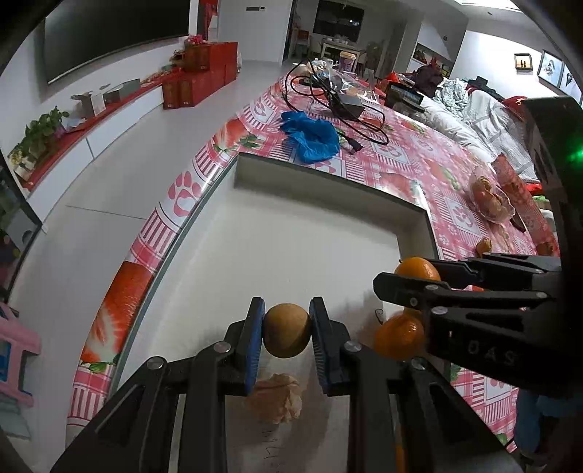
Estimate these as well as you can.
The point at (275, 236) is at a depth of 0.20 m.
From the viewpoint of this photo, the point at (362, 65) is 3.85 m away.
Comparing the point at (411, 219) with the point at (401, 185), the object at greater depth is the point at (401, 185).
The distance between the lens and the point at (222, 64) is 1.75 m.
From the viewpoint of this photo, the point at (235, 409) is 0.11 m away.
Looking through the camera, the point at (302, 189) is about 0.22 m away.
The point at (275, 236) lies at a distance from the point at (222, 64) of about 2.61 m.
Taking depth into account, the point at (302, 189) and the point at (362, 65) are 5.98 m apart.
